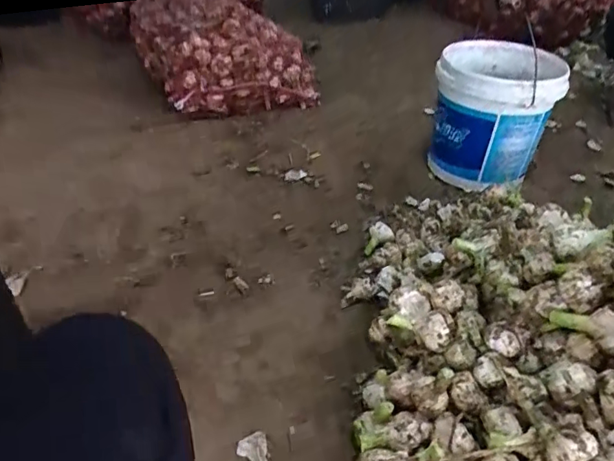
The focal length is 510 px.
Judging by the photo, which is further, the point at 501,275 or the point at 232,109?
the point at 232,109

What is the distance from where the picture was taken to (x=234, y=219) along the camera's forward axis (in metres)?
1.017

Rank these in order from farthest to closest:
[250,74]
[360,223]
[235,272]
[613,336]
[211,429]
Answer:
[250,74], [360,223], [235,272], [211,429], [613,336]

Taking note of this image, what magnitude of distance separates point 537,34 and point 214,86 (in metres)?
1.089

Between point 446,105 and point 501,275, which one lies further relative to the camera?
point 446,105

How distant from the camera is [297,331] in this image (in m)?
0.805

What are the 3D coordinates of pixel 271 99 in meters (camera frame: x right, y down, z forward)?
(-0.092, -0.339, 1.329)

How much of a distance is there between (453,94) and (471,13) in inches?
36.09

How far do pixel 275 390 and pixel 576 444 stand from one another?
15.15 inches

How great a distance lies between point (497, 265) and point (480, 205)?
0.237 m

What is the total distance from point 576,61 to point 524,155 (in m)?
0.840

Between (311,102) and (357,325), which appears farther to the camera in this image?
(311,102)

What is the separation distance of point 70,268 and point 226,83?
534 millimetres

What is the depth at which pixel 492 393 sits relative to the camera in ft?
2.047

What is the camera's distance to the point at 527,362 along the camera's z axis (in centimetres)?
62.7

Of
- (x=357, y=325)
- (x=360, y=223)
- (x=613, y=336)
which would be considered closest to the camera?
(x=613, y=336)

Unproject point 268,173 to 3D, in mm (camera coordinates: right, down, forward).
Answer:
(-79, -116, 1048)

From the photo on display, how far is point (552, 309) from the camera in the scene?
59.0cm

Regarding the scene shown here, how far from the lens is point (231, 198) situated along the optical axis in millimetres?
1031

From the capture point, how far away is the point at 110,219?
1.139m

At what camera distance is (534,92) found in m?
0.952

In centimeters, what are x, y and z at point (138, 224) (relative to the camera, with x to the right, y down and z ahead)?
(-36.4, -1.2, 110.5)

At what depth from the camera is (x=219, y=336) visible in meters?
0.817
